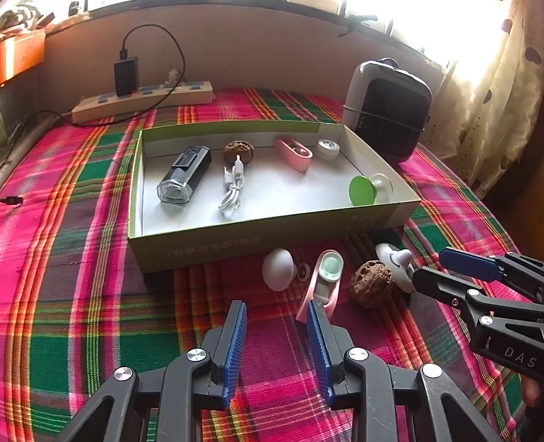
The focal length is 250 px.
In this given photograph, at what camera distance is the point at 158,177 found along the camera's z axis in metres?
0.214

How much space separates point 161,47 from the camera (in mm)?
369

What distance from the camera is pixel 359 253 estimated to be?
0.621ft

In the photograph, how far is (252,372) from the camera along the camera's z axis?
4.51 inches

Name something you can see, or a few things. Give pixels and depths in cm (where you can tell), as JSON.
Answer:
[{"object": "green-sided cardboard box", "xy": [259, 240], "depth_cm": 16.0}, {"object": "coiled white USB cable", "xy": [232, 190]}, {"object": "pink clip", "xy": [322, 282], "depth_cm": 14.1}, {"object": "little white round case", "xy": [327, 149], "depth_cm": 26.7}, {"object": "black bike light", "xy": [185, 174], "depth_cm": 19.0}]

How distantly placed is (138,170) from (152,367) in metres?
0.150

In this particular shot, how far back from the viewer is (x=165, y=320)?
12.7 centimetres

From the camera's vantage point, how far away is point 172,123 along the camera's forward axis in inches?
12.25

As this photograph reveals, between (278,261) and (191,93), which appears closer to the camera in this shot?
(278,261)

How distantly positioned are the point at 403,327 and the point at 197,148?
0.231 m

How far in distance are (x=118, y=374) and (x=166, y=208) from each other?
5.76 inches

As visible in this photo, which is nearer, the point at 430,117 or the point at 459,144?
the point at 459,144

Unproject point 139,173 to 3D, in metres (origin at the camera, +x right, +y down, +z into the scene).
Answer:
(-0.113, -0.042, 0.188)

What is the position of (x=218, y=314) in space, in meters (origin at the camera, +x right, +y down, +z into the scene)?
(-0.032, 0.054, 0.136)

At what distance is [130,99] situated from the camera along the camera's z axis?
32.4 centimetres

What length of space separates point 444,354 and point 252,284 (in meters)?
0.154

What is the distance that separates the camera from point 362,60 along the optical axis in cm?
48.9

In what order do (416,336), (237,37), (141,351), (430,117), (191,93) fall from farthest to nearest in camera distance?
(430,117) > (237,37) > (191,93) > (416,336) > (141,351)
